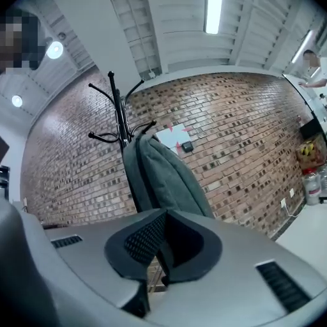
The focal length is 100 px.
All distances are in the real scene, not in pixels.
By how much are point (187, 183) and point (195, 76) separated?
1.678 m

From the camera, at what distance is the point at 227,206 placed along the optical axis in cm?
72.1

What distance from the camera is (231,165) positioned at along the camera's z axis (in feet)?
2.582

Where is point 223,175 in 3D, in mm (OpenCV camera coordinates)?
(539, 115, 778)

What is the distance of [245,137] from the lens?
0.825 meters

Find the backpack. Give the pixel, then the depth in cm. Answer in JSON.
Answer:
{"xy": [164, 179], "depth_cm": 16.3}

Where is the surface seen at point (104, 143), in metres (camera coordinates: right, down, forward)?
(-0.689, -0.231, 1.026)

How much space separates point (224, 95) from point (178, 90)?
0.623 metres

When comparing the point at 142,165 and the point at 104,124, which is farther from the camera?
the point at 104,124

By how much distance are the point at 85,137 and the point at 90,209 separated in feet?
3.076

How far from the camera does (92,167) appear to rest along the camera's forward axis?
3.224ft

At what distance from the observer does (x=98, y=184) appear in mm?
924

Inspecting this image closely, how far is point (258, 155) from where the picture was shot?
76.7 cm

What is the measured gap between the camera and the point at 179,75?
1.141 metres

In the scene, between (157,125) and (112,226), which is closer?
(112,226)

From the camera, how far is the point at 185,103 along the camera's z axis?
99.8 centimetres

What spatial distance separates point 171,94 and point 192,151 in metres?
0.804

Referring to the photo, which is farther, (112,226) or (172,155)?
(172,155)
